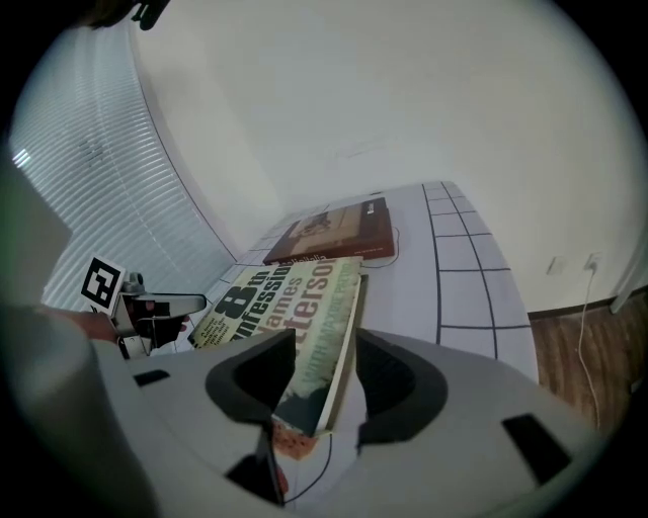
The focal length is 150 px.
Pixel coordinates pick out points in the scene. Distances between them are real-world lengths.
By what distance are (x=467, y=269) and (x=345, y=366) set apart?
165 millimetres

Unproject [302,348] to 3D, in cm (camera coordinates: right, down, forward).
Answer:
(-1.9, 7.5, 11.4)

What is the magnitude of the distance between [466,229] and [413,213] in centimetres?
10.4

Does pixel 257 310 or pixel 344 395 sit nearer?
pixel 344 395

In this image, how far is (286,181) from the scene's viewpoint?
0.537 m

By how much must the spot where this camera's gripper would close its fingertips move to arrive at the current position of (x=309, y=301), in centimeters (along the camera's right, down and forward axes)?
(-0.9, -0.7, 4.6)

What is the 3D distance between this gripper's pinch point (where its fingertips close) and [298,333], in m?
0.031

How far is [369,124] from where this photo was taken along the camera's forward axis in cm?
31.3

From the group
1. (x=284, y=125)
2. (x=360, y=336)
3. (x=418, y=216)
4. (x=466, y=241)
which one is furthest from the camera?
(x=284, y=125)

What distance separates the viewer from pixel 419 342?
0.066 m

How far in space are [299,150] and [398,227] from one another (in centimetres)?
41.0

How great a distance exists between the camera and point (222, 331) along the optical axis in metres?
0.168

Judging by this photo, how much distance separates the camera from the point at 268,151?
47.5 cm

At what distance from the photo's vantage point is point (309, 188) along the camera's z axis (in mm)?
519

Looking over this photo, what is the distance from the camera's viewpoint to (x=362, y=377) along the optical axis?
0.079m

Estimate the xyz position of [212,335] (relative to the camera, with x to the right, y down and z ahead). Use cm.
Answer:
(-15.4, 10.7, 16.8)

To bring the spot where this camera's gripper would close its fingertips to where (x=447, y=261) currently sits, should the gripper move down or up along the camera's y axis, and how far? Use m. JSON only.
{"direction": "up", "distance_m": 0.048}

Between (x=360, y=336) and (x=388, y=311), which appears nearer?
(x=360, y=336)

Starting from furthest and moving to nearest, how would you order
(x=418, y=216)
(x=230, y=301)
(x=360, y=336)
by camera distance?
(x=418, y=216)
(x=230, y=301)
(x=360, y=336)

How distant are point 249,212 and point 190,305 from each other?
408 mm

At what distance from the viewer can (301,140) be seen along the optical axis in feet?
1.343

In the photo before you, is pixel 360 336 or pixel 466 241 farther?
pixel 466 241

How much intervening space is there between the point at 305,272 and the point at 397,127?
409mm

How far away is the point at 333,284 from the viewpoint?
0.513 ft

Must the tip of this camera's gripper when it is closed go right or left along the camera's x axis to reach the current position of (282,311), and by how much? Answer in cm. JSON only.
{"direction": "left", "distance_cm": 3.8}

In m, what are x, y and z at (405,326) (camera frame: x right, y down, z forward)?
(0.075, 0.065, 0.126)

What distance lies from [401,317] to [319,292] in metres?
0.086
